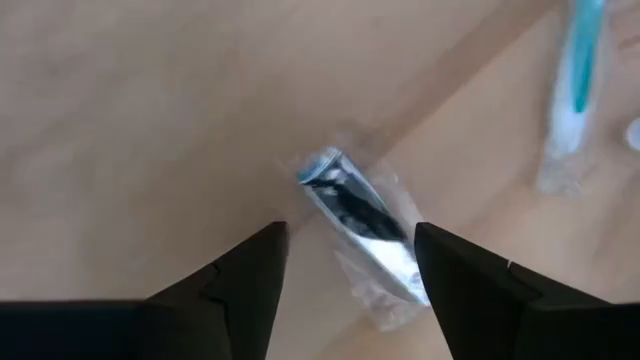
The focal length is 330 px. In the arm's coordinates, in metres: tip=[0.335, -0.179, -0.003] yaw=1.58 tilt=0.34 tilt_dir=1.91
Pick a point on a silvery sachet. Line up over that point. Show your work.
Silvery sachet: pixel (358, 222)
Going straight down, the gripper lands at: (347, 234)
Offset right in the image: about 0.004 m
Offset up in the image: about 0.004 m
Image right, in the arm's axes = (cos(yaw), sin(yaw)) = (cos(1.58), sin(1.58)) = (-0.009, 1.000)
Image up, in the arm's axes = (-sin(yaw), cos(yaw)) = (-1.000, -0.009)
Move = offset right * image right + offset up * image up = 0.004 * (-0.009, 1.000) + 0.004 * (-1.000, -0.009) = (-0.004, 0.004) m
Target = tip + move = (0.335, -0.179) + (-0.004, 0.004) = (0.331, -0.175) m
Distance to move = sqrt((-0.004)^2 + 0.004^2) = 0.006 m
Lined up before the move (within 0.02 m)? 0.006 < 0.02, so yes
